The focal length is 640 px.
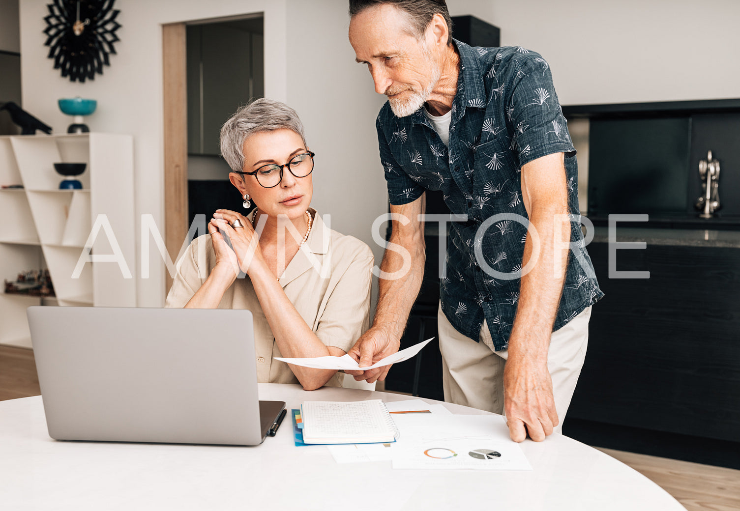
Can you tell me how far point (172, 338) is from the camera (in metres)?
0.98

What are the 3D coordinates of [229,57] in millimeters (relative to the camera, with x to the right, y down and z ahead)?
(-1074, -1517, 4934)

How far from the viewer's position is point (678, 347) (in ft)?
9.04

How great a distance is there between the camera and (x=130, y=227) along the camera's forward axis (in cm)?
436

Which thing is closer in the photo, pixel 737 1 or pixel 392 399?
pixel 392 399

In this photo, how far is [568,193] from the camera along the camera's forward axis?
4.69ft

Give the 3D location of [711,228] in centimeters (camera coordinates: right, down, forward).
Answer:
(180, -14, 340)

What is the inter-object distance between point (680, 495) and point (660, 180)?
203 centimetres

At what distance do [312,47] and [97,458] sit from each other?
3.28m

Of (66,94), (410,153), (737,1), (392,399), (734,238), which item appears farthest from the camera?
(66,94)

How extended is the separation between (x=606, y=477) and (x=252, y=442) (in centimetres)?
55

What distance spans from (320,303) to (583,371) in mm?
1758

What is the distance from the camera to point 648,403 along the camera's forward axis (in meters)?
2.82

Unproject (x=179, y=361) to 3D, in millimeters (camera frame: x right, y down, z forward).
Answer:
(-293, 164, 991)

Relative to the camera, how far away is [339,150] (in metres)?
4.14

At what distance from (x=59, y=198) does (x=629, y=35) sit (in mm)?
3931

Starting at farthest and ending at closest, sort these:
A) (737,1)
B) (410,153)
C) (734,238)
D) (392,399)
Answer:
(737,1)
(734,238)
(410,153)
(392,399)

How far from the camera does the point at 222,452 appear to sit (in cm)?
104

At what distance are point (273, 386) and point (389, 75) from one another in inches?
28.6

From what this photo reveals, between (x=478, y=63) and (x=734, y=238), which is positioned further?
(x=734, y=238)

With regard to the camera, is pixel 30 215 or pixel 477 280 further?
pixel 30 215

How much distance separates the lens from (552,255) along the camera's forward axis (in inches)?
46.1

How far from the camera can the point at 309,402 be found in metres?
1.28
